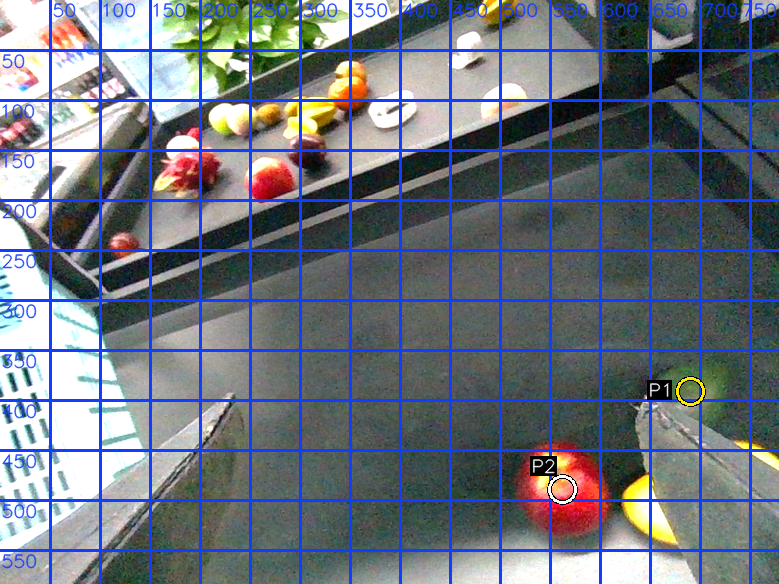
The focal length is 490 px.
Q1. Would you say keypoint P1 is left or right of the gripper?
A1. right

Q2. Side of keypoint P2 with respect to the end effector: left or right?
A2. right

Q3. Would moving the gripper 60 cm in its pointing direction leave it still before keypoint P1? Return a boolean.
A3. false

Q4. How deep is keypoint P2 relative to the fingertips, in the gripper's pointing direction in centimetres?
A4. 18.6 cm

